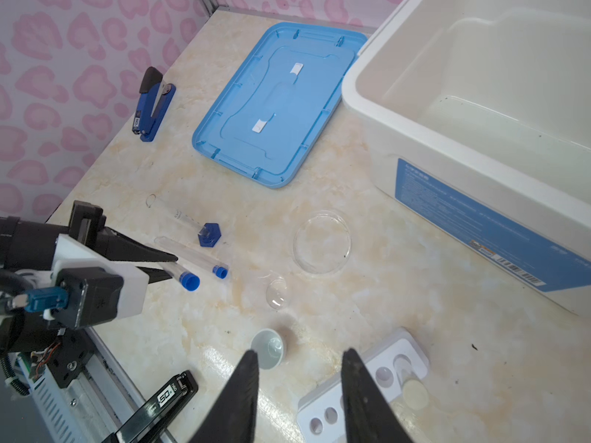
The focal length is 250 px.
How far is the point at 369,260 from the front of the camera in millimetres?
339

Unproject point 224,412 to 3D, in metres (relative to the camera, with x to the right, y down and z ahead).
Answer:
(-0.019, 0.047, 0.065)

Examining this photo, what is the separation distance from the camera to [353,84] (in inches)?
8.97

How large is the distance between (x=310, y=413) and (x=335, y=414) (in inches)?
1.00

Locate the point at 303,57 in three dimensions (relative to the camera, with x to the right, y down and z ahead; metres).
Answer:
(0.016, -0.314, 0.508)

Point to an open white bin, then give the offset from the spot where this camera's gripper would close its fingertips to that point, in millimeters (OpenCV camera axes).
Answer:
(482, 199), offset (160, -68, 116)

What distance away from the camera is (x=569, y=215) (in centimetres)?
14.8

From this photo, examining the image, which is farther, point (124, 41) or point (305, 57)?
point (124, 41)

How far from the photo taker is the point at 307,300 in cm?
34.5

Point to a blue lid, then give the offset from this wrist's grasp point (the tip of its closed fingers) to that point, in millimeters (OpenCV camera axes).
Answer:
[278,103], offset (-33, -263, 387)

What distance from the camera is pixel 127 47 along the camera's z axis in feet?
2.035

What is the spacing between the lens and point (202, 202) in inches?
18.01

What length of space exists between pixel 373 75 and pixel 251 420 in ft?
0.898

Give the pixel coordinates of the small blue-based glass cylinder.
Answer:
(179,215)

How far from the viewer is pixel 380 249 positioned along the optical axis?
0.341 m

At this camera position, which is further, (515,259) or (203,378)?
(203,378)

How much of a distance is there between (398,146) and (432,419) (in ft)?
0.892

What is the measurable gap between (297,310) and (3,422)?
0.521 m

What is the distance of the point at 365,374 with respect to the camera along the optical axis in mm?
79
